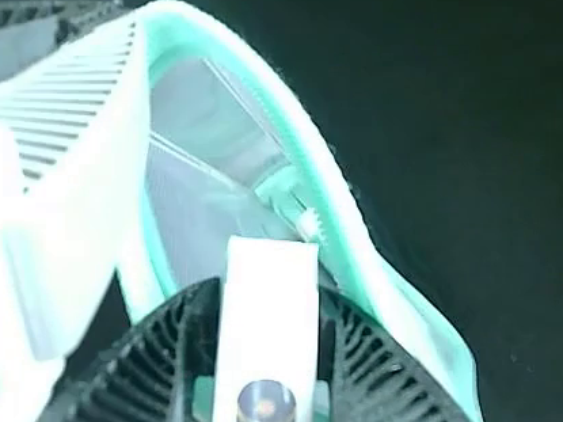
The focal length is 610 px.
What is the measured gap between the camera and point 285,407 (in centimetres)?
10.9

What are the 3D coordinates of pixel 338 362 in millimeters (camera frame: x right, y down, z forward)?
(10, 26, 106)

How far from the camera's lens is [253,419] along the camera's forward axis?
0.108 metres

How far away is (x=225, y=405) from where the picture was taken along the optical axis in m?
0.109

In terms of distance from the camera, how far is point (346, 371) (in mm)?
104

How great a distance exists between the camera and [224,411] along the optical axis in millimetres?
109

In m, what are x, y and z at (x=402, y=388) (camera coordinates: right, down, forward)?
(0.019, 0.029, 0.100)

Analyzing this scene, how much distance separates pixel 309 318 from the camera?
118 millimetres

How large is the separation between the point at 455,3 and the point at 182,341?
12.72 inches

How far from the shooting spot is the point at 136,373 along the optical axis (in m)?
0.101

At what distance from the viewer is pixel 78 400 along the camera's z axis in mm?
93

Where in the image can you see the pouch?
(358, 239)
